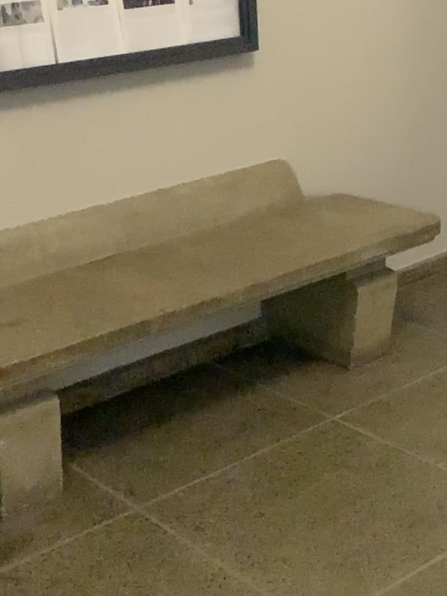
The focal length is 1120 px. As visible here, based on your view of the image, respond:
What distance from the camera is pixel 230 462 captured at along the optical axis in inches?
120

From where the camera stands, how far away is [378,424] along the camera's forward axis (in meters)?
3.18

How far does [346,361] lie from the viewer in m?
3.57

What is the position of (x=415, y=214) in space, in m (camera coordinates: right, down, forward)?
(0.65, -0.28, 3.75)

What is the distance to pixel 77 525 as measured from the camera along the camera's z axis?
110 inches

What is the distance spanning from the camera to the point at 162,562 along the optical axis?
262cm

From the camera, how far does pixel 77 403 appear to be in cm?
338

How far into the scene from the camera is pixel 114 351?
9.32 ft

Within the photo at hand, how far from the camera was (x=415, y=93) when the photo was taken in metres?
4.04

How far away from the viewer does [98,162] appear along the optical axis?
3300mm
